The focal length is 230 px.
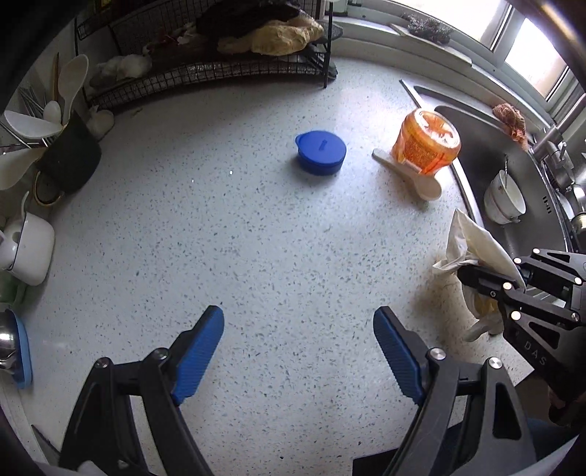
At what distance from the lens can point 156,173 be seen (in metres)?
0.194

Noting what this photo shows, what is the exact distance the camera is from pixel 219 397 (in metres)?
0.133

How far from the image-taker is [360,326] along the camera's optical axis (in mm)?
157

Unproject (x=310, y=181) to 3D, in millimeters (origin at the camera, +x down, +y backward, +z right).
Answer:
(-60, -196, 12)

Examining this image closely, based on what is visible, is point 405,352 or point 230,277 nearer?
point 405,352

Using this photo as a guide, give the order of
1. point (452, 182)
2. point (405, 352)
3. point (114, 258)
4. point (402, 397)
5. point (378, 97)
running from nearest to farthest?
point (405, 352)
point (402, 397)
point (114, 258)
point (452, 182)
point (378, 97)

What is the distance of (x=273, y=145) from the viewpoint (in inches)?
8.22

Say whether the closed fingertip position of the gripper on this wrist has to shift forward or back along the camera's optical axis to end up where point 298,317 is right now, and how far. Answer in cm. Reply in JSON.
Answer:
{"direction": "forward", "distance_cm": 2.7}

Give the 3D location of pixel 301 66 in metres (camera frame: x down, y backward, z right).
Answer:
(-0.238, -0.225, 0.006)

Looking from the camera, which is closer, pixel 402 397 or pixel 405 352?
pixel 405 352

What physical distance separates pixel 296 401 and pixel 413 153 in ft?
0.784

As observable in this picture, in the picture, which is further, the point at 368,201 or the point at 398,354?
the point at 368,201

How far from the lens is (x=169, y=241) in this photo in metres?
0.171

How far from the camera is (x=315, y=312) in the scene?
0.522 ft

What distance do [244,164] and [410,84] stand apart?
33.4 centimetres

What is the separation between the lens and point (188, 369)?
69 millimetres

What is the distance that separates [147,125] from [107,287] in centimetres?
21.8

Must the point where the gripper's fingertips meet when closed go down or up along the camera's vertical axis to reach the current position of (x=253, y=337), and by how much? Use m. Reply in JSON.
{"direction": "down", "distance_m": 0.031}

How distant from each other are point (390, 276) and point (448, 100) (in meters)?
0.395

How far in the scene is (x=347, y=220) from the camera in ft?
0.607

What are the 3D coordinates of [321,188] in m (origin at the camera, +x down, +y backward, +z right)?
(-0.052, -0.194, 0.021)

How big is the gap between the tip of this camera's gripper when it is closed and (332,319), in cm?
4.3

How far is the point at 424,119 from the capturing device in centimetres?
16.6

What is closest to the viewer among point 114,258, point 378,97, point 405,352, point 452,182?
point 405,352

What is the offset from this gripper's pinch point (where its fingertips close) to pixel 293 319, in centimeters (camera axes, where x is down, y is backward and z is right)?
(1.8, -2.6, -0.3)

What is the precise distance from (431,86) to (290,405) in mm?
538

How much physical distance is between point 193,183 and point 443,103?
44.1 cm
